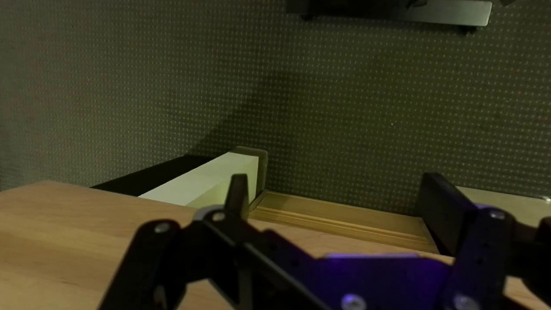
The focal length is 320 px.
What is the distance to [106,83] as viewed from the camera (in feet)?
5.058

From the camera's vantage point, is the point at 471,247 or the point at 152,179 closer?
the point at 471,247

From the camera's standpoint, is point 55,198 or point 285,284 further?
point 55,198

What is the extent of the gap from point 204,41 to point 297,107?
0.496m

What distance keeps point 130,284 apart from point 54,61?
1.887 meters

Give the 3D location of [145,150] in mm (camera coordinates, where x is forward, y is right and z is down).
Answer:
(1590, -647, -24)

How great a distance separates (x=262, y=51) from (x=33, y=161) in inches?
56.38

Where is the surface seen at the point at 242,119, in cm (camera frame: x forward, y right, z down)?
(143.3, -14.9, -16.0)

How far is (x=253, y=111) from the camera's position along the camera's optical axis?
1410 mm

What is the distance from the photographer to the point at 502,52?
3.781ft

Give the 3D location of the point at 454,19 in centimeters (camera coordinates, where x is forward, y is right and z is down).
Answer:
(111.8, 62.5, -47.5)

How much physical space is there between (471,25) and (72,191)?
1290mm

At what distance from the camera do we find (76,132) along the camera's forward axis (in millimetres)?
1654

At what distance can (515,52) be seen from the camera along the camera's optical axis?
1.144m

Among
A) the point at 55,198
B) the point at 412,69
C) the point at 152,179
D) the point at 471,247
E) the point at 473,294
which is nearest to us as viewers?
the point at 473,294

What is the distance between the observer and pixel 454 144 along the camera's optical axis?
1251mm

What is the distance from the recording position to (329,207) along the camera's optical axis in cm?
132.5

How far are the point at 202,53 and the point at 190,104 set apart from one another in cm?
23.4

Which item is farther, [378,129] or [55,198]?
[378,129]

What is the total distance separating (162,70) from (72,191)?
1242 millimetres

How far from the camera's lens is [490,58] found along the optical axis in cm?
116.4

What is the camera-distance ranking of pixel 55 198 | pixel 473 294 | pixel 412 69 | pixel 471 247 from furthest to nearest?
1. pixel 412 69
2. pixel 55 198
3. pixel 471 247
4. pixel 473 294

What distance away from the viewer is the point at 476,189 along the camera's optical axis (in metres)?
1.256
